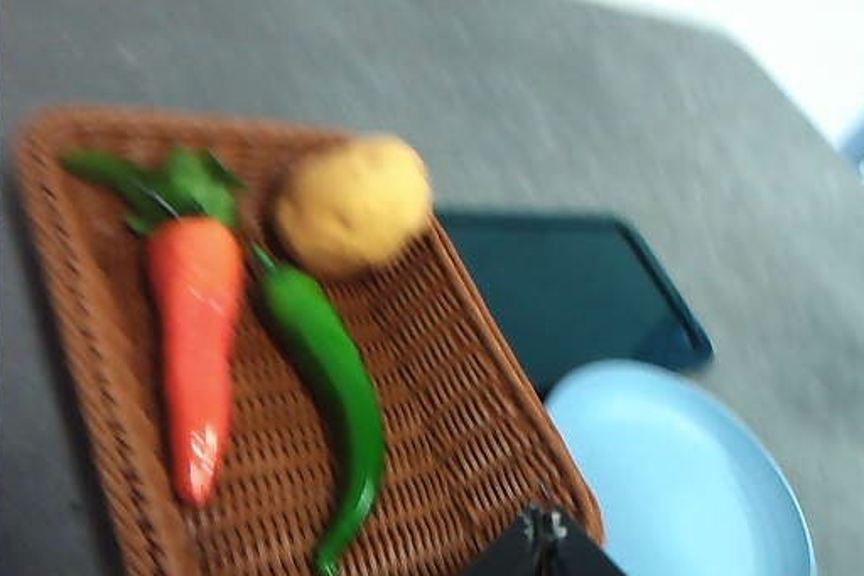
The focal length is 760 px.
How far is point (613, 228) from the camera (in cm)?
63.8
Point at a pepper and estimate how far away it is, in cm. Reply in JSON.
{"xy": [336, 402], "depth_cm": 36.6}
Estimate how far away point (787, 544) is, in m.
0.498
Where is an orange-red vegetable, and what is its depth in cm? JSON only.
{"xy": [198, 343], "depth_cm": 34.2}
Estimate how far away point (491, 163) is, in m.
0.613
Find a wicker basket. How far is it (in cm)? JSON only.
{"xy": [456, 385], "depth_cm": 40.4}
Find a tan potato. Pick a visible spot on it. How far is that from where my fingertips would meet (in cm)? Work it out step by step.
Where the fingertips would meet: pixel (543, 532), depth ~ 13.3 cm
Tan potato: pixel (350, 201), depth ~ 39.0 cm
Forward = object depth - fingertip depth = 39.0 - 13.3 = 25.7 cm
Right of the fingertips ~ -9.8 cm
Down from the fingertips ~ -11.6 cm
Distance = sqrt(forward**2 + right**2 + down**2) = sqrt(25.7**2 + (-9.8)**2 + (-11.6)**2) = 29.9 cm
